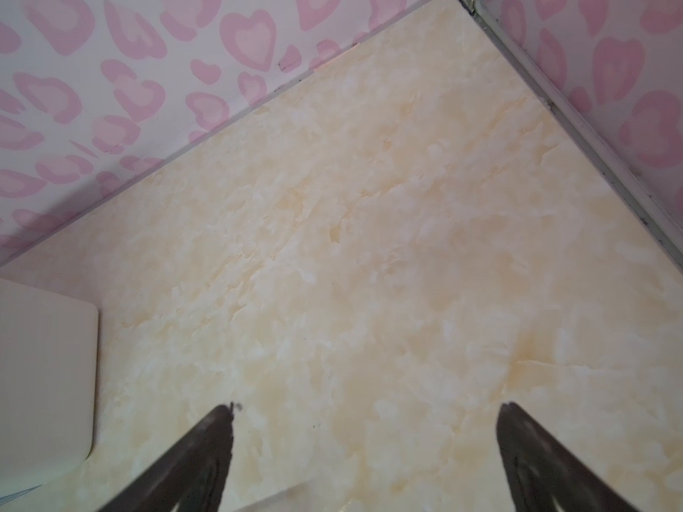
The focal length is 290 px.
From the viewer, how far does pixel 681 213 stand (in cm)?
23.0

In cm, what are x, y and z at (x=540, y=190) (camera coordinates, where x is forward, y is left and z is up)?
(24.3, -17.9, 5.5)

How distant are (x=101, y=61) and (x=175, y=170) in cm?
13.8

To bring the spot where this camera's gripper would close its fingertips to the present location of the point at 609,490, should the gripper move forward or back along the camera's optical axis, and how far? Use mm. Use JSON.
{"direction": "back", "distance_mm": 38}

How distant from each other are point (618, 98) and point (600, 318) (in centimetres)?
20.1

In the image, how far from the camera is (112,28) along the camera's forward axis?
362 mm

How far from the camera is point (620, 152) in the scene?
0.27 meters

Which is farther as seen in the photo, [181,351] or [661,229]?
[181,351]

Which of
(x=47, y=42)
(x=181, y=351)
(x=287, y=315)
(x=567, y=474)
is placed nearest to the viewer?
(x=567, y=474)

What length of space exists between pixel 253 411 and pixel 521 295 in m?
0.26

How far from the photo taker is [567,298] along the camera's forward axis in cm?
21.1

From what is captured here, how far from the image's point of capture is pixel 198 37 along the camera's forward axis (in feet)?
1.27

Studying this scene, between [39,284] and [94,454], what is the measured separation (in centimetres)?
30.5

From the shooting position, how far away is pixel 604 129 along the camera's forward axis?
0.28m

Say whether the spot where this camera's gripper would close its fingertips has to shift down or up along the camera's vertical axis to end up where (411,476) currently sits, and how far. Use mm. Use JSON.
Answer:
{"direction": "down", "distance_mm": 109}

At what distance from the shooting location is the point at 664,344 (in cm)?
18.0

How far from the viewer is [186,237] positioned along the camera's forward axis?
397 mm

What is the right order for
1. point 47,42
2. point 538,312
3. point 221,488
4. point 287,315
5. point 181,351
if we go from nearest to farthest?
point 221,488 < point 538,312 < point 287,315 < point 181,351 < point 47,42

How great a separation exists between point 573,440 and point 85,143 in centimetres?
66.6

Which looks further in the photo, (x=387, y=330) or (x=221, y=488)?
(x=387, y=330)

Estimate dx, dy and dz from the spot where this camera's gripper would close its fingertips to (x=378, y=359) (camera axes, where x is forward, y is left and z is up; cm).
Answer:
(16.0, -2.8, -3.6)

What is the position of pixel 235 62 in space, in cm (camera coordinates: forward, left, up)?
(42.0, 14.7, 25.6)

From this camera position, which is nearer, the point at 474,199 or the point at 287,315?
the point at 474,199

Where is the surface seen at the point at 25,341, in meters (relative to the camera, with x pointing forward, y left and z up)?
(0.335, 0.335, -0.085)

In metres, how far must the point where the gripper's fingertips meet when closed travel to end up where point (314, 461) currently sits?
0.20

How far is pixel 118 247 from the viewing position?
44.7 centimetres

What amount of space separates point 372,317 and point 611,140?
0.30m
